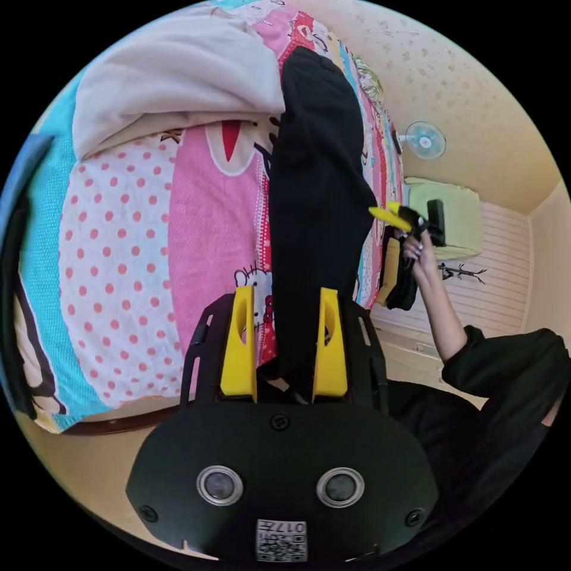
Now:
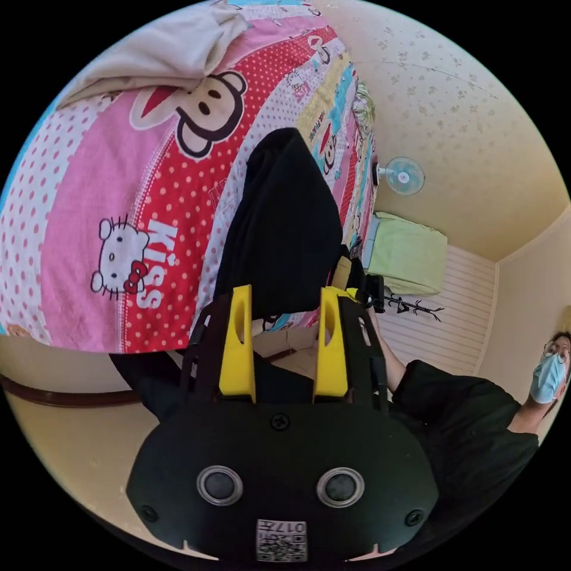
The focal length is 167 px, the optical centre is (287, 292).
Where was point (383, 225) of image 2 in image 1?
[414, 190]
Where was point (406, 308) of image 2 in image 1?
[450, 274]
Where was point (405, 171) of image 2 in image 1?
[426, 136]
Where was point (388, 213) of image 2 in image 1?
[417, 178]
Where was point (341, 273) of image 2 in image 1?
[392, 253]
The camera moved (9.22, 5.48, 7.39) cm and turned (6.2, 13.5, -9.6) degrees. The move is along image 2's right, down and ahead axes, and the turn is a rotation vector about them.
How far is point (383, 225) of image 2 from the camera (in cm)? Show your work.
Match in image 1: (414, 190)
Lens distortion: too large to triangulate
Estimated depth ~ 194.7 cm
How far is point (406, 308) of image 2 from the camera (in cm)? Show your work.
Match in image 1: (450, 274)
Lens distortion: too large to triangulate
Estimated depth ~ 201.6 cm
